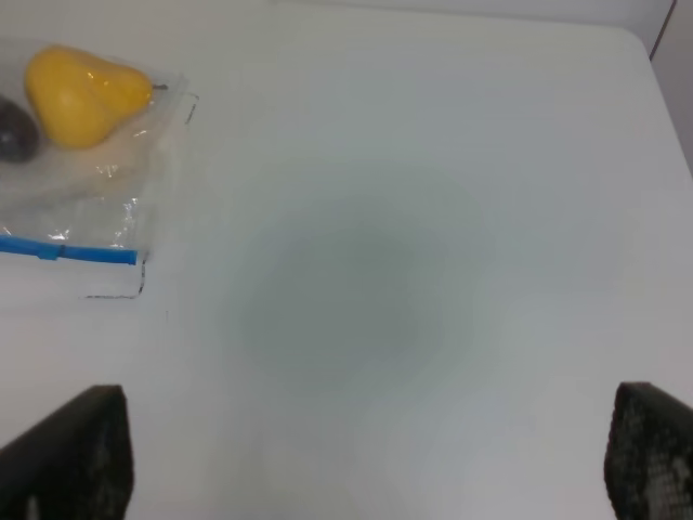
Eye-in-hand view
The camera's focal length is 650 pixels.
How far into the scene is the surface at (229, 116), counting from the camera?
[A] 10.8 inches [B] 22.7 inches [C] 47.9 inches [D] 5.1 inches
B
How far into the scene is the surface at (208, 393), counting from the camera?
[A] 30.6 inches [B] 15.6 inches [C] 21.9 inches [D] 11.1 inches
B
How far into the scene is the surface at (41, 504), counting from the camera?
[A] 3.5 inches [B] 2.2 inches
A
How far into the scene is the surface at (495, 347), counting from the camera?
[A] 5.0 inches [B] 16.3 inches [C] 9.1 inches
B
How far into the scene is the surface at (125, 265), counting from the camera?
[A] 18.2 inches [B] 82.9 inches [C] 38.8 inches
A
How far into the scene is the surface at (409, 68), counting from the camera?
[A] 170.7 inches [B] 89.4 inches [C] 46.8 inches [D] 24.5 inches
D
